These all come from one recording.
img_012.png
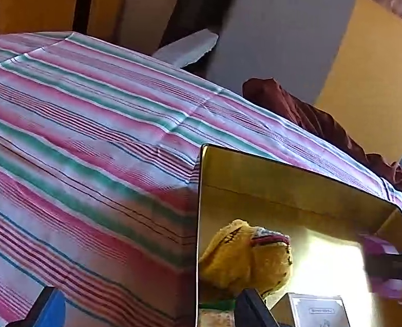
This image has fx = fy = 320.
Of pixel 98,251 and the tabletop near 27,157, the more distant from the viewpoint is the tabletop near 27,157.
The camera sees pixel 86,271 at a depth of 217 millimetres.
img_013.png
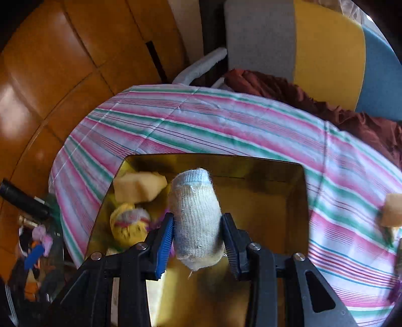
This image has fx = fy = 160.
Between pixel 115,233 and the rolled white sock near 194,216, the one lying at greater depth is pixel 115,233.
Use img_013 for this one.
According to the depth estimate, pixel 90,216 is 261 millimetres from the camera.
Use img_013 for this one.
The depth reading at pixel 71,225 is 258 millimetres.
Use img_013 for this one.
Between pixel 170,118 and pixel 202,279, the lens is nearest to pixel 202,279.
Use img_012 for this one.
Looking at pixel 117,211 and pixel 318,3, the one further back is pixel 318,3.
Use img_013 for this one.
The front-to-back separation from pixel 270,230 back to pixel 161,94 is 256 millimetres.
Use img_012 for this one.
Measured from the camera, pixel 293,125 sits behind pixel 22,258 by 360 millimetres.
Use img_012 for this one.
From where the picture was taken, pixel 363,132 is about 996 millimetres away.
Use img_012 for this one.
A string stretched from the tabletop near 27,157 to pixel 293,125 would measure 447 millimetres.
